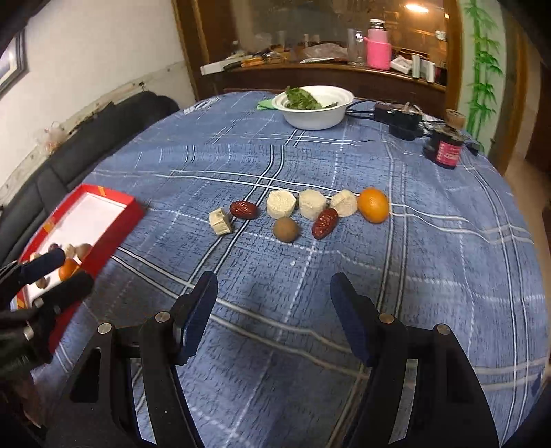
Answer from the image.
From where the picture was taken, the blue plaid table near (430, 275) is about 0.136 metres away.
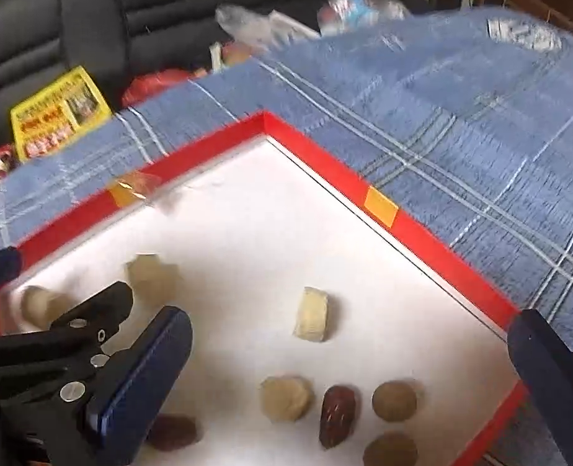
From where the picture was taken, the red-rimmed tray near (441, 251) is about 0.201 metres away.
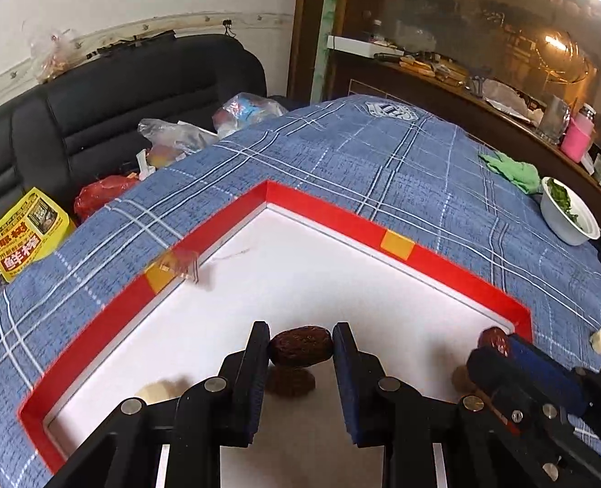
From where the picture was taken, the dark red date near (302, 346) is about 0.106 metres away.
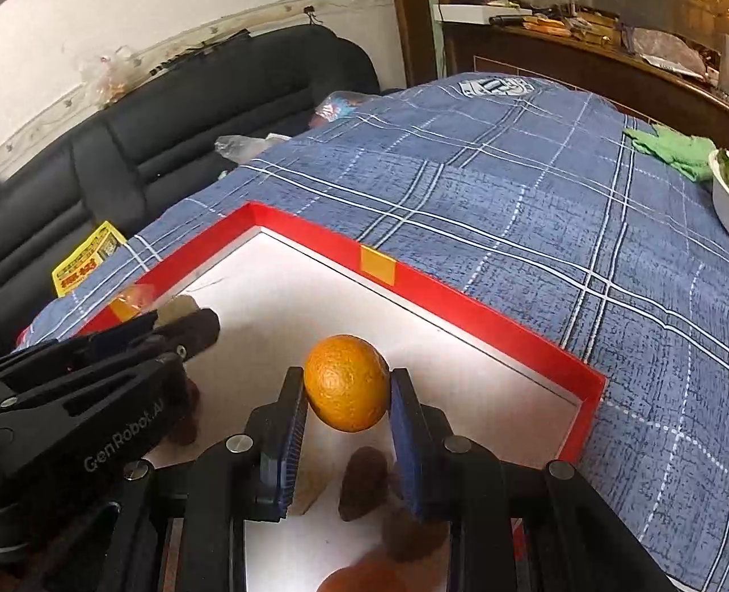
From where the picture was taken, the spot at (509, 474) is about 0.069 metres away.
